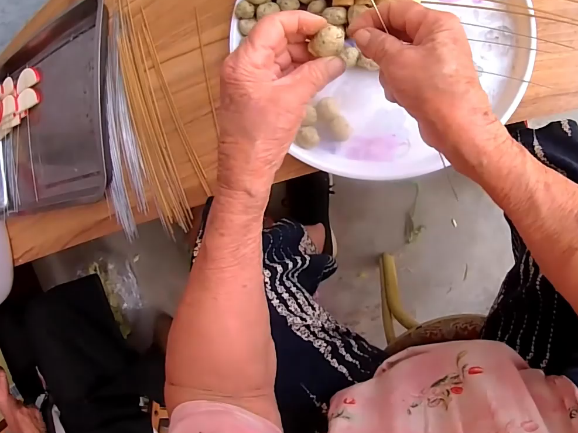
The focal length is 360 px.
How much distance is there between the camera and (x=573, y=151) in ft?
0.86

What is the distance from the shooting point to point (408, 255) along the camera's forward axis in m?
0.71

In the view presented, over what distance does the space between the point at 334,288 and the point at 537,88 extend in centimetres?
58.1

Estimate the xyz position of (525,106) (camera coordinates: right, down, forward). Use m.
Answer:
(0.266, -0.129, 0.334)

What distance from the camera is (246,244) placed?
259mm

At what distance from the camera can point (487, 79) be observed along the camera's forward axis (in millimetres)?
338

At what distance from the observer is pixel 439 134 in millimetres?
194

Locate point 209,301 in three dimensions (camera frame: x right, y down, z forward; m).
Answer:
(-0.060, 0.061, 0.256)

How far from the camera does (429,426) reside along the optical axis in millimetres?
254

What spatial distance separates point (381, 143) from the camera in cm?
39.9

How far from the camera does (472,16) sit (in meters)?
0.33

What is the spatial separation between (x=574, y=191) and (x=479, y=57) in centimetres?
23.1

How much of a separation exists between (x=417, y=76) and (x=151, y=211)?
1.429 feet

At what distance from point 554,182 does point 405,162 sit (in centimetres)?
22.0

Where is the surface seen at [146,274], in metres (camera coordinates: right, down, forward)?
(-0.405, 0.161, 0.943)

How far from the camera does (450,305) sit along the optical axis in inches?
27.82

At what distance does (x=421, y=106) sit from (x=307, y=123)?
21.8cm

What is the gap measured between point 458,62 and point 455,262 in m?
0.60
